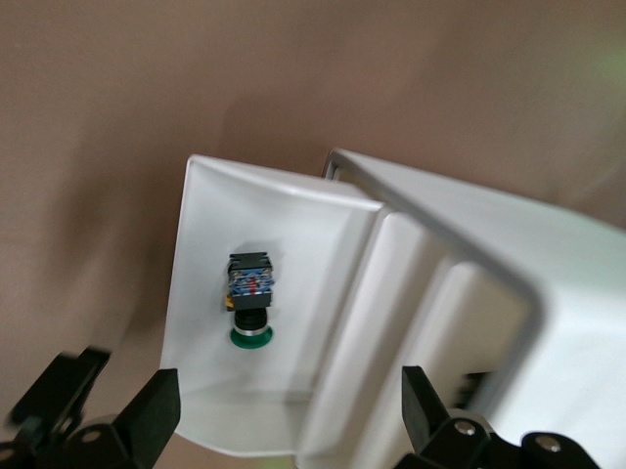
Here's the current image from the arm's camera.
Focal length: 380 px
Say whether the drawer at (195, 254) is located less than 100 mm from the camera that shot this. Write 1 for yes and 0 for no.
0
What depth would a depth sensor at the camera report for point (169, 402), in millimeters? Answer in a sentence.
Relative to the camera, point (169, 402) sits at a depth of 139 mm.
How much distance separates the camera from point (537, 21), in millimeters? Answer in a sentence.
Point (537, 21) appears at a camera distance of 393 mm.
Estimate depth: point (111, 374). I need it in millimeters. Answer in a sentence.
In this image, the depth of point (111, 374) is roughly 439 mm.
